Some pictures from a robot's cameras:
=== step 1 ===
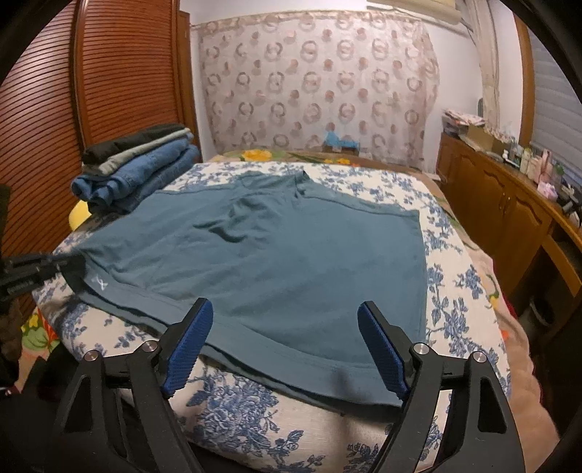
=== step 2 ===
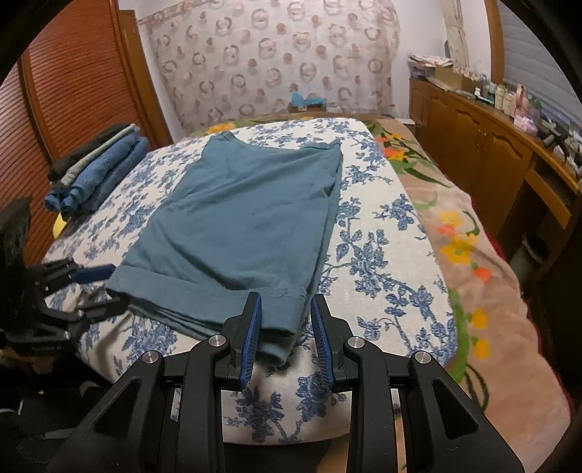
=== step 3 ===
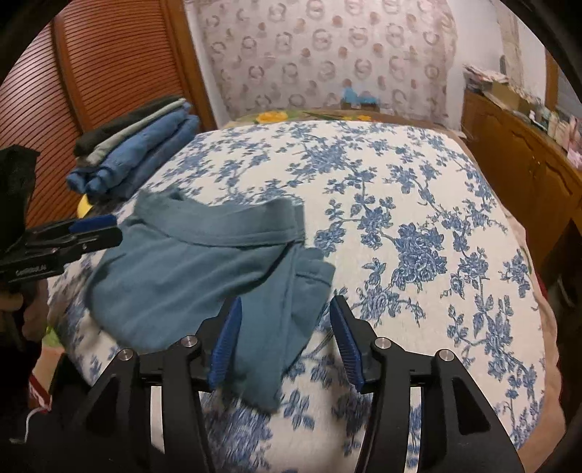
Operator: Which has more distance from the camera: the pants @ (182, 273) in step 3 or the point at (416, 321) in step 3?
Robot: The pants @ (182, 273) in step 3.
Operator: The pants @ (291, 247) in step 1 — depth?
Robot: Roughly 24.3 cm.
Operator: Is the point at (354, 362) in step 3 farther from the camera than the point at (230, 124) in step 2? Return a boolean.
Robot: False
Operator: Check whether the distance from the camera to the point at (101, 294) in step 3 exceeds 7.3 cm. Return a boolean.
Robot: True
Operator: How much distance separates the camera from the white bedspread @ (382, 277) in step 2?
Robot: Roughly 16.4 cm.
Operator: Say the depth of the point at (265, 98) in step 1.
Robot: Roughly 183.7 cm.
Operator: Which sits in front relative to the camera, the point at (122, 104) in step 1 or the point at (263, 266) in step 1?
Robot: The point at (263, 266) in step 1.
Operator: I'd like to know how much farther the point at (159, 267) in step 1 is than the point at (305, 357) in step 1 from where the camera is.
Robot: Roughly 8.1 cm.
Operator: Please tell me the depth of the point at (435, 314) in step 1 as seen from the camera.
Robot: Roughly 16.7 cm.
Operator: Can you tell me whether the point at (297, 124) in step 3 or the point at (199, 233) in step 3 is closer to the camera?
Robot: The point at (199, 233) in step 3.
